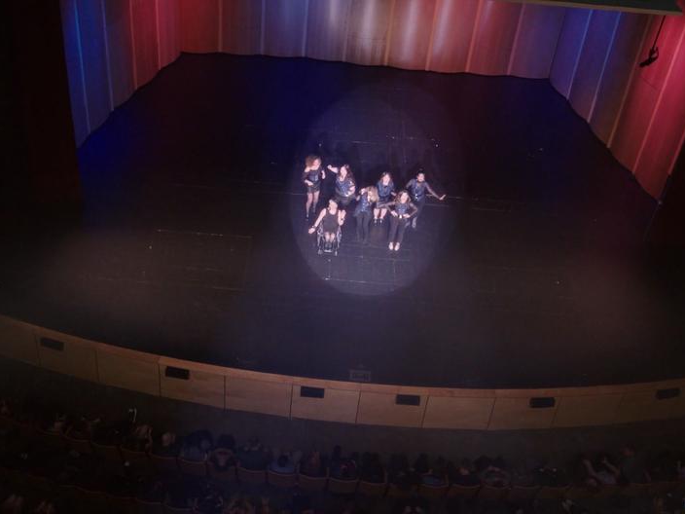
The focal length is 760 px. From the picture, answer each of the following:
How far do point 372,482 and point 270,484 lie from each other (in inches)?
35.8

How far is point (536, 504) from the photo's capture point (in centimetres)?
695

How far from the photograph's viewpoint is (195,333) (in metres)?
7.52

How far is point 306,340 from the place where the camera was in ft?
24.7

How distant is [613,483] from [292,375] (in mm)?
3033

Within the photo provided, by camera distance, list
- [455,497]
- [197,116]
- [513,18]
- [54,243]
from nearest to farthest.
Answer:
[455,497], [54,243], [197,116], [513,18]

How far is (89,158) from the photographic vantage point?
9603 mm

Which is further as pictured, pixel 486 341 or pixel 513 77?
pixel 513 77

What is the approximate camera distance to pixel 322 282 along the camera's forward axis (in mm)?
8095

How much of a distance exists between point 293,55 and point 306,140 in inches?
136

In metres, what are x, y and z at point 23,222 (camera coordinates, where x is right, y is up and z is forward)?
(-3.57, 0.39, 8.38)

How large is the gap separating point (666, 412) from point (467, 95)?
641 centimetres

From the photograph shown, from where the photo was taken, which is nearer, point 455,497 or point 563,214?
point 455,497

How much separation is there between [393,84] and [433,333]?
6.06 m

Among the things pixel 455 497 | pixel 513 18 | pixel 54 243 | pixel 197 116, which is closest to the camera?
pixel 455 497

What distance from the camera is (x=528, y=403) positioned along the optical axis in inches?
285

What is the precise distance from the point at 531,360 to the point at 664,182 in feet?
11.1

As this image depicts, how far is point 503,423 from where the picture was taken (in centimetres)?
742

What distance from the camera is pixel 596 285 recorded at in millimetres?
8589

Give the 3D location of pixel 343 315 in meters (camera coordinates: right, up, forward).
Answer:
(0.01, -0.60, 7.81)

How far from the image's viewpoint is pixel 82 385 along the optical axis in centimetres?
743

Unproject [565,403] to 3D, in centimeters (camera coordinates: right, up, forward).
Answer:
(209, -137, 730)
